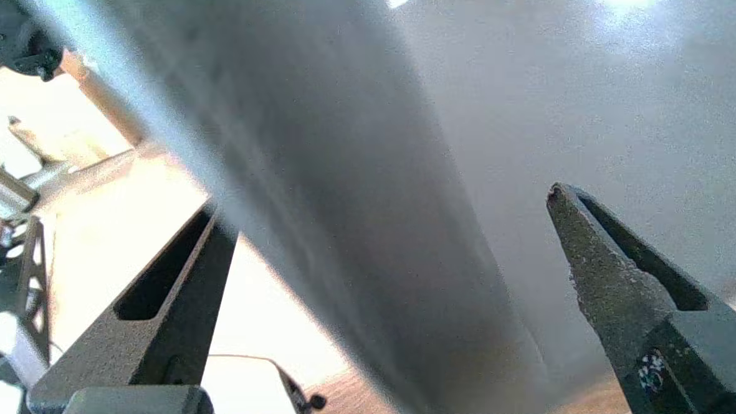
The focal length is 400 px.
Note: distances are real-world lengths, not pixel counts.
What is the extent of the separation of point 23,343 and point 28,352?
1.0cm

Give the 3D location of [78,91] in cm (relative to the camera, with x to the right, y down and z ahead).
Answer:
(-116.2, -46.5, 158.4)

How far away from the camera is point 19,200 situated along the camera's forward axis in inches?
67.56

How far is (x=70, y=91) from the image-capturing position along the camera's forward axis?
5.193 ft

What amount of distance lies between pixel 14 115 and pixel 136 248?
3.116ft

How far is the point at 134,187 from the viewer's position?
61.01 inches

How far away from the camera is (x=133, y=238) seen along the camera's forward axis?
4.315ft

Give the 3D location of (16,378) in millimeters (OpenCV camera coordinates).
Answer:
(-346, 168, 385)

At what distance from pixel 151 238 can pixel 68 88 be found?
31.98 inches

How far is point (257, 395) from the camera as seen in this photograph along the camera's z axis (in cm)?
54.4

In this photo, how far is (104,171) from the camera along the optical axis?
1766mm

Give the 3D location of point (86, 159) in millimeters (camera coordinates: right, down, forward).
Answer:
(-1276, -218, 1794)

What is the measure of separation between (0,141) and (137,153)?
0.583 meters

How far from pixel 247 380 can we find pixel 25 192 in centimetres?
184.5

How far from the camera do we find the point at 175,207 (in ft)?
4.399

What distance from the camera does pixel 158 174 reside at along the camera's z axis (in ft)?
5.053

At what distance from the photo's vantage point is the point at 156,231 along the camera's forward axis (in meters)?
1.288
